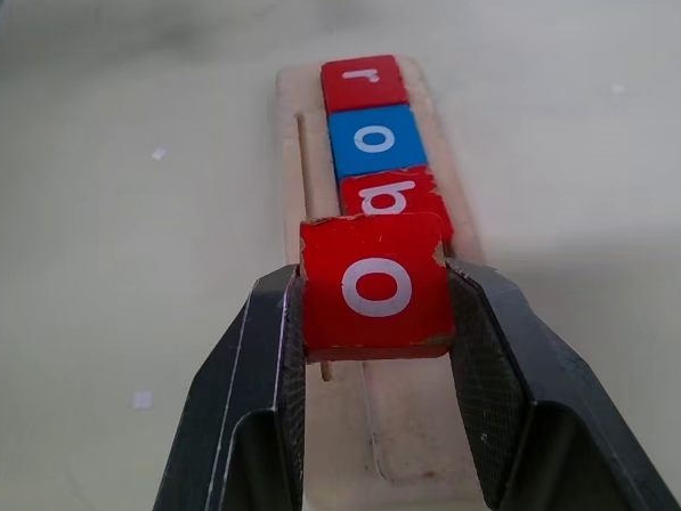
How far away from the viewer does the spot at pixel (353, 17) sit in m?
0.210

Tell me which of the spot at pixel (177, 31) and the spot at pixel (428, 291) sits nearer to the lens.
spot at pixel (428, 291)

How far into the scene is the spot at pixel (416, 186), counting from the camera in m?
0.146

